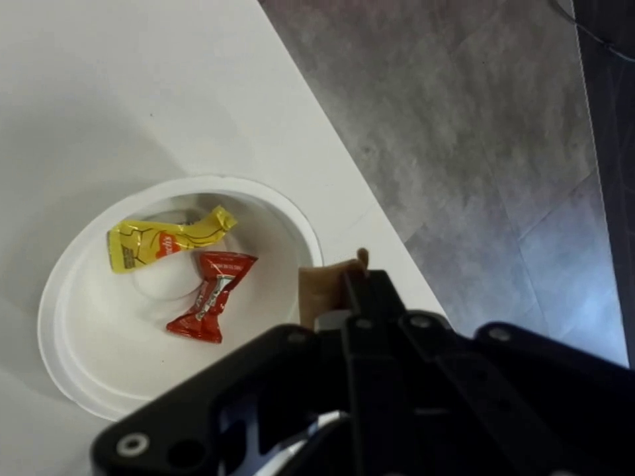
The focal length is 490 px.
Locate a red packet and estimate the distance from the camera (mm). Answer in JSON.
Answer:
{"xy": [213, 297], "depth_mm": 294}

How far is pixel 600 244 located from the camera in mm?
2316

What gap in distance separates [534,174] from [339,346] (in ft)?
6.42

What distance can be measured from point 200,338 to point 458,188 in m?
1.55

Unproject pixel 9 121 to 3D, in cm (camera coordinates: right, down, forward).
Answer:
(-14.5, -5.5, 21.8)

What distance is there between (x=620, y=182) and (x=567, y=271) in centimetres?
44.0

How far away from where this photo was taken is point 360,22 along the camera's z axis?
1290 millimetres

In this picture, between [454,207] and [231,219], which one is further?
[454,207]

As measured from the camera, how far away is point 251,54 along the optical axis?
0.26 meters

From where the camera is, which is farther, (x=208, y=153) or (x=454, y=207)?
(x=454, y=207)

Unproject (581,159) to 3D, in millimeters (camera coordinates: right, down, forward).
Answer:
(1024, -305, 1982)

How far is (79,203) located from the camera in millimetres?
250

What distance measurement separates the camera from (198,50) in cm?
24.8

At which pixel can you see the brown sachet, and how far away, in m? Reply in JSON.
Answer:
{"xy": [319, 291], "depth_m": 0.170}

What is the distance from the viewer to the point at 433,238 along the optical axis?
5.827 ft

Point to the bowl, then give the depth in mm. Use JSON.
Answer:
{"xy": [135, 324], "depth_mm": 290}

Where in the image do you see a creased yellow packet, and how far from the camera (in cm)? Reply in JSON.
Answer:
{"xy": [145, 244], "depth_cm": 26.3}

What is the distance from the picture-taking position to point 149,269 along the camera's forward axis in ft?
0.92

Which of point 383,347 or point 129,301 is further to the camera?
point 129,301

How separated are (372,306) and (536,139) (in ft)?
6.16

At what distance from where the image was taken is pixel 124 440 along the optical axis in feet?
0.28
